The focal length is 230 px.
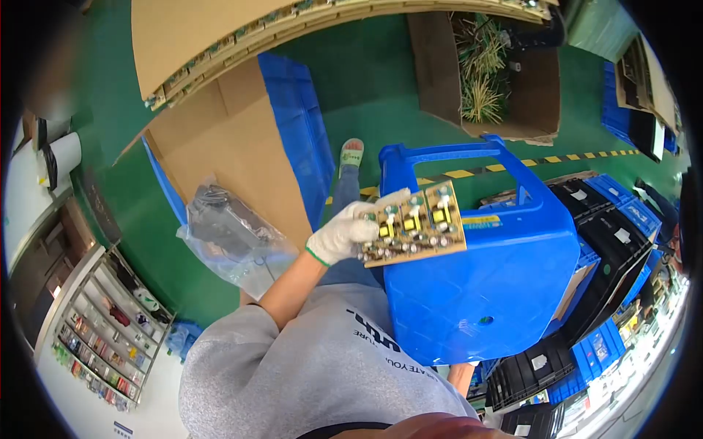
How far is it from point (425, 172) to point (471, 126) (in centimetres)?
39.8

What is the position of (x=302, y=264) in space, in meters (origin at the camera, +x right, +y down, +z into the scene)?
(-0.073, 0.064, 0.329)

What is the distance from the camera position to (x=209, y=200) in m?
0.488

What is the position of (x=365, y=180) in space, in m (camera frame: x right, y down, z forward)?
(0.060, -0.177, 0.965)

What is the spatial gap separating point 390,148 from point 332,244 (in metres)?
0.414

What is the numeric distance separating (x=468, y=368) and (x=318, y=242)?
39.0 cm

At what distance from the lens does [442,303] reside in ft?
0.889

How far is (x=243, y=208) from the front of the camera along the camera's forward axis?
0.529 metres

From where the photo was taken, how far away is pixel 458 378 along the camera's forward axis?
0.335 metres

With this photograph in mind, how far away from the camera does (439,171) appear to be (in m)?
1.004

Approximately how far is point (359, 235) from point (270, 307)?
0.614 ft

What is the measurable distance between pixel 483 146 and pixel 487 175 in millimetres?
667

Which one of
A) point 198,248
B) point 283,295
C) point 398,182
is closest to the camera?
point 283,295

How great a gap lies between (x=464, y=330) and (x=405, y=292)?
13.3cm

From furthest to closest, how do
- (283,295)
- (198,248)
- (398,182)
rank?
(198,248)
(398,182)
(283,295)

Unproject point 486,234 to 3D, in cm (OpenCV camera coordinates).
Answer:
(16.1, 1.5, 23.5)

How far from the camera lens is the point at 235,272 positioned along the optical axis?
1.935 feet

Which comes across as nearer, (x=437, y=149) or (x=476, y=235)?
(x=476, y=235)

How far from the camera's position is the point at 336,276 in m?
0.495

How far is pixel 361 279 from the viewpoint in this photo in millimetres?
497

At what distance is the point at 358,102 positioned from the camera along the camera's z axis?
32.85 inches
